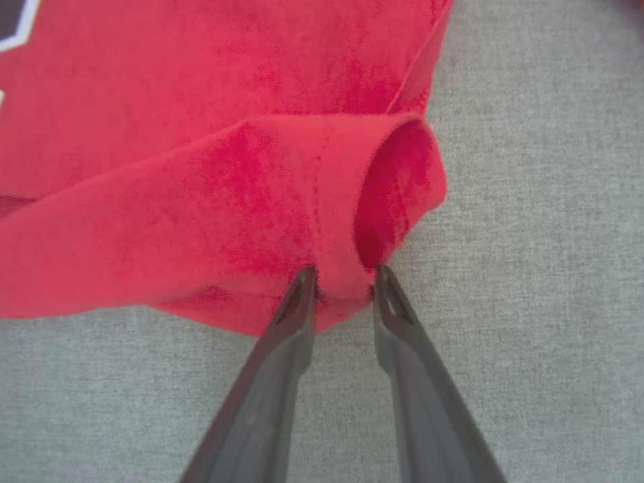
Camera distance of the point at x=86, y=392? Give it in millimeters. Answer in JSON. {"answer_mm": 117}
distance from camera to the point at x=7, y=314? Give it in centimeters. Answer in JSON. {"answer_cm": 12.0}
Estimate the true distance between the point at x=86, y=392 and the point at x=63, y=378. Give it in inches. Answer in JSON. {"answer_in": 0.4}
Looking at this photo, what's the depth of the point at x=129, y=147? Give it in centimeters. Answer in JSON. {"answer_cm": 12.1}
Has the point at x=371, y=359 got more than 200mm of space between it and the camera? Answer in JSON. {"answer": false}
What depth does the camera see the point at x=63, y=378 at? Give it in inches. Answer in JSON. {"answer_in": 4.7}
